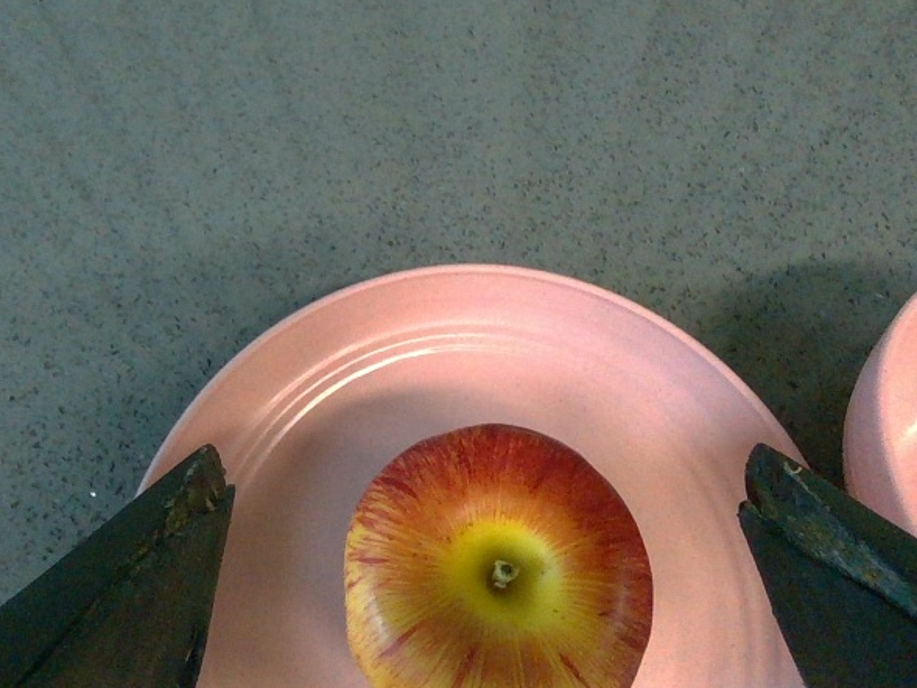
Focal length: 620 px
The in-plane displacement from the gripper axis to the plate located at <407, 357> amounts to 1.3 cm left and 4.7 cm down.
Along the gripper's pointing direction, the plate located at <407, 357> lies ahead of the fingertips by 10.1 cm.
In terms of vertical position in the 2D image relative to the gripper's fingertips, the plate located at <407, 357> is further up.
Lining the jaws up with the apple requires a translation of 0.7 cm right and 3.5 cm down.
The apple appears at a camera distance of 12.3 cm.
